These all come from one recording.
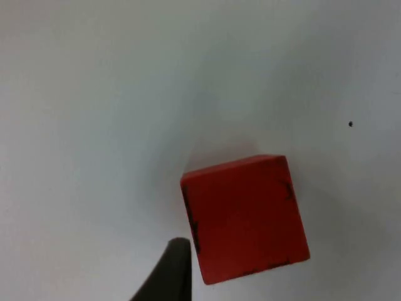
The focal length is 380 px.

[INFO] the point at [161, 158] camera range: 22.1cm
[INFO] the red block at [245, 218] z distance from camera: 16.3cm
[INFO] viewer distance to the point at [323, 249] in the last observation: 22.2cm
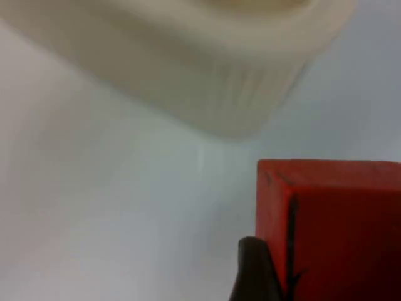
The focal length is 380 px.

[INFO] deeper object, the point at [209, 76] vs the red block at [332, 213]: the point at [209, 76]
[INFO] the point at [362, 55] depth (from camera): 42.2cm
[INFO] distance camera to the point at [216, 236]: 32.4cm
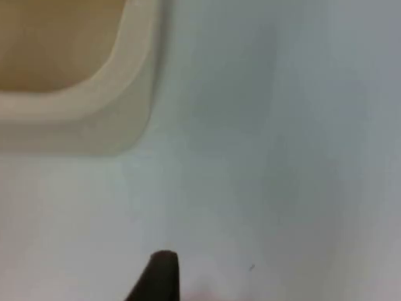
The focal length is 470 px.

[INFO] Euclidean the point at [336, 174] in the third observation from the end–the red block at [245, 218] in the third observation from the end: 8.6cm
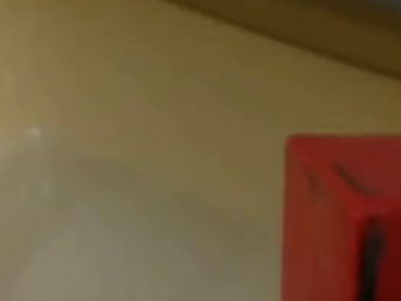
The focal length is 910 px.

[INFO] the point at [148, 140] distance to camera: 49.3cm
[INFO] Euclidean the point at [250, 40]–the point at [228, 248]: 11.7cm
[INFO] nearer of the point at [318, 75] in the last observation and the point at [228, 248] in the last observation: the point at [318, 75] in the last observation
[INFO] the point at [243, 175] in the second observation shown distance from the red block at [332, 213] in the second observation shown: 26.1cm
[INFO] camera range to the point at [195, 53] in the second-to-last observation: 48.9cm
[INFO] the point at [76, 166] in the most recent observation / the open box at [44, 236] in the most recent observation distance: 5.3cm
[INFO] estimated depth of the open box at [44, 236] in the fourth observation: 47.2cm
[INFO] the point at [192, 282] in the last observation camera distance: 45.9cm
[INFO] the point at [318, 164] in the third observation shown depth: 44.0cm
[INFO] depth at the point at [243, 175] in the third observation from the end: 35.0cm
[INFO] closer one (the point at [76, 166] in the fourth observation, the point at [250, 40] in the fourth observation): the point at [250, 40] in the fourth observation
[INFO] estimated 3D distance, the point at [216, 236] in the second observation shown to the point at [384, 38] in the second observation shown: 30.2cm
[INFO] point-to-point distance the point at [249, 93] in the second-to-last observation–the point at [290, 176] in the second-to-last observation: 9.4cm
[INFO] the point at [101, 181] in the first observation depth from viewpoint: 22.0cm
